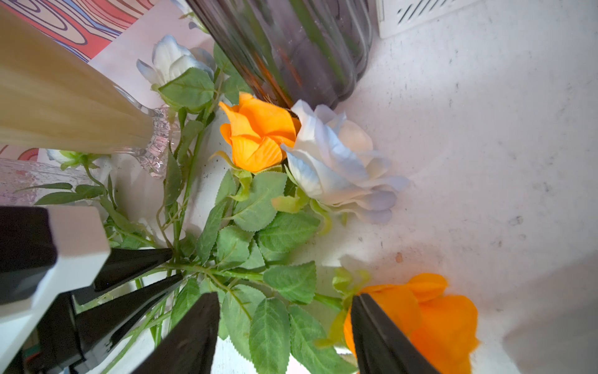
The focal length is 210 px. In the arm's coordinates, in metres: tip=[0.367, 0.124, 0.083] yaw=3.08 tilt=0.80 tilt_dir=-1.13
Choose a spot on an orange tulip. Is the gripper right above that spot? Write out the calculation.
Orange tulip: pixel (260, 127)
Where the gripper would land: (334, 276)
Gap right in the picture ≈ -0.038 m
Gap up in the picture ≈ 0.103 m
Picture right, in the arm's axes = (cos(yaw), sin(yaw)) = (cos(3.08), sin(3.08)) = (-0.998, 0.062)
Picture up, in the arm's axes = (-sin(yaw), cos(yaw)) = (-0.062, -0.998)
Move = gap right * picture right + gap up * picture up = -0.038 * (-0.998, 0.062) + 0.103 * (-0.062, -0.998) = (0.032, -0.105) m
Goal = tip + move = (0.367, 0.124) + (0.032, -0.105) = (0.399, 0.019) m
Length of the move = sqrt(0.032^2 + (-0.105)^2) = 0.110 m
Lined up (within 0.02 m)? 0.110 >= 0.02, so no
